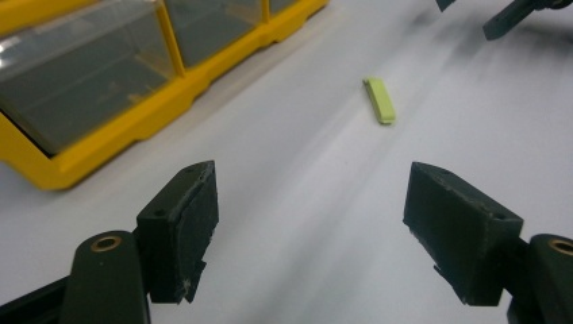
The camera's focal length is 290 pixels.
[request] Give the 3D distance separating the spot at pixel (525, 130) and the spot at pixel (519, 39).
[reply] The vector from the spot at pixel (525, 130) to the spot at pixel (519, 39) has a length of 0.167m.
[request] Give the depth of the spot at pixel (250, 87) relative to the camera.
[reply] The distance between the lens and the spot at pixel (250, 87) is 0.297m.
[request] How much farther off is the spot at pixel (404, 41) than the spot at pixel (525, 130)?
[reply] The range offset of the spot at pixel (404, 41) beyond the spot at pixel (525, 130) is 0.084m.
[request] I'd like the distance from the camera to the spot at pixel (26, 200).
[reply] From where the picture was taken, the spot at pixel (26, 200) is about 0.216m away.
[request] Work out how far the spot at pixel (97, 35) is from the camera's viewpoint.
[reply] The spot at pixel (97, 35) is at a depth of 0.181m.
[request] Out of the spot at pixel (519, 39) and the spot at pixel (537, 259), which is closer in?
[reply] In the comparison between the spot at pixel (519, 39) and the spot at pixel (537, 259), the closer to the camera is the spot at pixel (537, 259).
